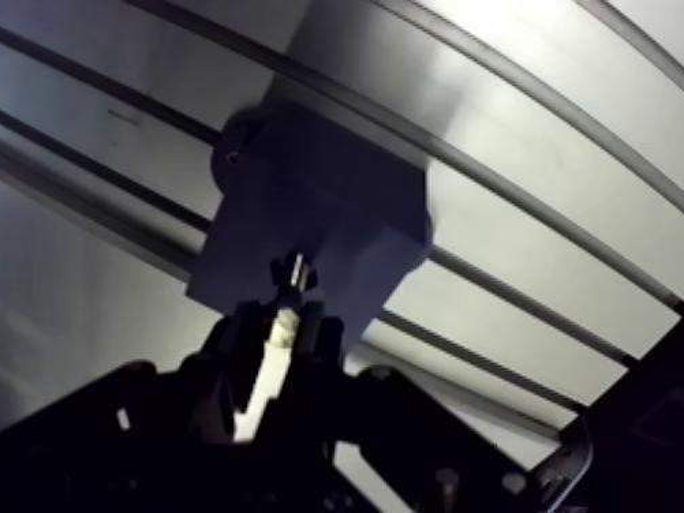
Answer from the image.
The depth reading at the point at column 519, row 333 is 29.0 centimetres.
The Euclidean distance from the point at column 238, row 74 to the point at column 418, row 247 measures 12.2 centimetres.
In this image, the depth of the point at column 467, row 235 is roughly 26.2 centimetres.
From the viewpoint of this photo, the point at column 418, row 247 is 18.9 centimetres away.
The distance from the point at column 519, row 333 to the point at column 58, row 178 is 29.0 centimetres.
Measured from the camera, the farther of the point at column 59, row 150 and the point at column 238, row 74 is the point at column 59, row 150.
